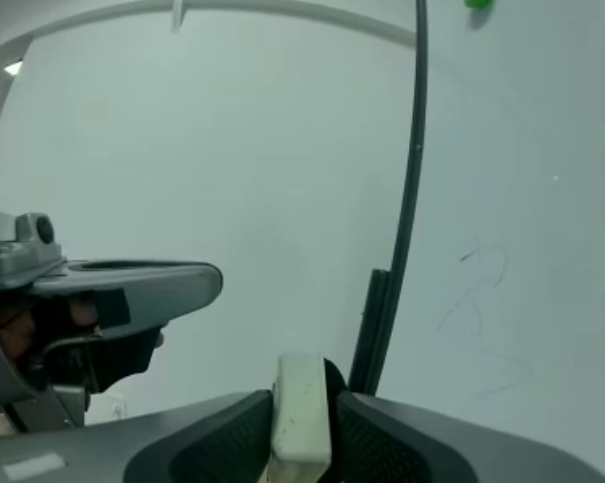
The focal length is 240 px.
Query: Please tell me whether the spot at pixel (520, 117) or the spot at pixel (275, 197) is farther from the camera.
a: the spot at pixel (275, 197)
b: the spot at pixel (520, 117)
Result: a
Query: Work out which of the spot at pixel (429, 298) and the spot at pixel (269, 146) is closer to the camera.
a: the spot at pixel (269, 146)
b: the spot at pixel (429, 298)
Result: b
Query: please estimate depth for the spot at pixel (311, 315)
a: 1.66m
b: 0.82m
Result: b
Query: Report the point-to-point distance between the spot at pixel (311, 315) and the spot at pixel (429, 298).
a: 2.22m
b: 1.25m
c: 0.39m
d: 0.70m
Result: d
